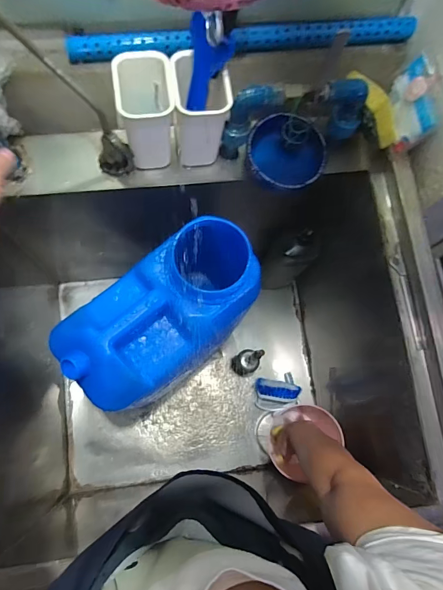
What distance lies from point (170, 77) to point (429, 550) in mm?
563

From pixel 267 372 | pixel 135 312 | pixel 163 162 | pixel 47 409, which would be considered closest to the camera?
pixel 135 312

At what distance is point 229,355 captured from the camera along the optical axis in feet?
2.874

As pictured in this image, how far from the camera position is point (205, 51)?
48.4 centimetres

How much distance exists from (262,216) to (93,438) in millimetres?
650

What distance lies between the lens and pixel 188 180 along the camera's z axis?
1.925 feet

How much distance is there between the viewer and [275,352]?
36.46 inches

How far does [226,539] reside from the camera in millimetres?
265

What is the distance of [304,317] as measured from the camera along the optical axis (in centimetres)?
92.1

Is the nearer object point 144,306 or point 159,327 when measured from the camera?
point 144,306

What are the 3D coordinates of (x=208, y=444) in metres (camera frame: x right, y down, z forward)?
(-0.035, 0.365, 0.799)

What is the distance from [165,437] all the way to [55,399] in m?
0.274

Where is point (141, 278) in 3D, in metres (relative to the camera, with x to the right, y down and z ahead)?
(-0.123, -0.019, 0.525)

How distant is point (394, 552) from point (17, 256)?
0.706 metres

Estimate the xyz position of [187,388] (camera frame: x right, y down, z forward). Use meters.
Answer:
(-0.088, 0.237, 0.839)

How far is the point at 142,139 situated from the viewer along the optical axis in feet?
1.809

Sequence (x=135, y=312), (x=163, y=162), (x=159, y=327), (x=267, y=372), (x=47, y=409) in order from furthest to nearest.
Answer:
1. (x=267, y=372)
2. (x=47, y=409)
3. (x=163, y=162)
4. (x=159, y=327)
5. (x=135, y=312)

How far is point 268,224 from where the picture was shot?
83.2 cm

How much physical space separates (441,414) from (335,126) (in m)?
0.443

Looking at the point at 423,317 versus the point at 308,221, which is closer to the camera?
the point at 423,317

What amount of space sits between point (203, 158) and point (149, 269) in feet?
0.639

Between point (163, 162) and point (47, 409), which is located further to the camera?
point (47, 409)

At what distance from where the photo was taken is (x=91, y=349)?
44.6cm
